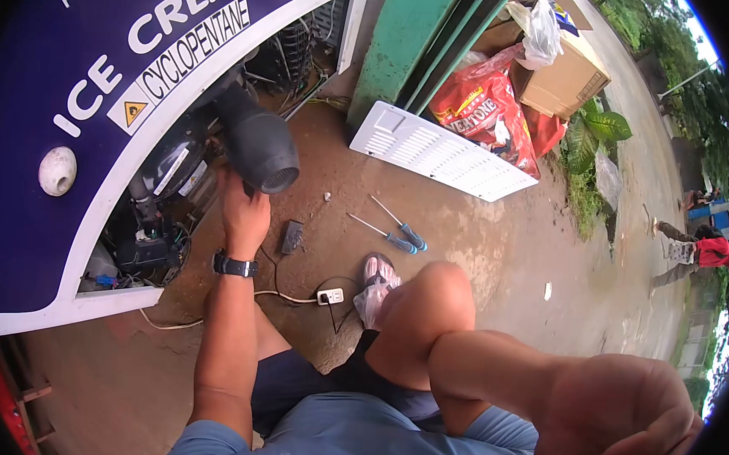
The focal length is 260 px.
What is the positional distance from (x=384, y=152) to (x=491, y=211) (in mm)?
526

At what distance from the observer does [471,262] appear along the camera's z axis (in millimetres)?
942

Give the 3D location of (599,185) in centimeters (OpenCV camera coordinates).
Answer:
(149.2, -26.1, 112.1)

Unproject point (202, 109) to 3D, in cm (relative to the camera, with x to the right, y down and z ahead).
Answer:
(-28.2, -20.8, 35.7)

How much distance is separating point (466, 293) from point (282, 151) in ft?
1.066

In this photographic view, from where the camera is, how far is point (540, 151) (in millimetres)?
905

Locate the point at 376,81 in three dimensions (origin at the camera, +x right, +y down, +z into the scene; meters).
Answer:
(0.031, -0.354, 0.564)

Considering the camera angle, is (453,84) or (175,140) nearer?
(175,140)

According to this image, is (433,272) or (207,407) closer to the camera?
(207,407)

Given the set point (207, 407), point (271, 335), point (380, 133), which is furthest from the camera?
point (380, 133)

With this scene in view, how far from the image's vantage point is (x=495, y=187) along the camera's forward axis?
872mm

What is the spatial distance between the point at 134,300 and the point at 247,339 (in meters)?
0.258

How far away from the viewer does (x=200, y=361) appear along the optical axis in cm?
28.8

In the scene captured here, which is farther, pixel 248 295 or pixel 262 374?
pixel 262 374

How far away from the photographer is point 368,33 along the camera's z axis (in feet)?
1.490

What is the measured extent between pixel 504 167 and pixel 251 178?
0.764 metres

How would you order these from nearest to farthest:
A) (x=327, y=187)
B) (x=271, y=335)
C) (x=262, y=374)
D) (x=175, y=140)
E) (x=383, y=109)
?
(x=175, y=140) → (x=262, y=374) → (x=271, y=335) → (x=383, y=109) → (x=327, y=187)

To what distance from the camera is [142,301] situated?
0.344m

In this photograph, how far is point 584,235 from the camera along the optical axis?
115.1cm

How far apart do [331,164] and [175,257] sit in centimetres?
56.2

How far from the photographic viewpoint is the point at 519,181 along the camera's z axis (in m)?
0.795

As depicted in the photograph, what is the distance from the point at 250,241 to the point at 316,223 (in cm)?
44.7

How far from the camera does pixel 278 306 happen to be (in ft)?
2.467
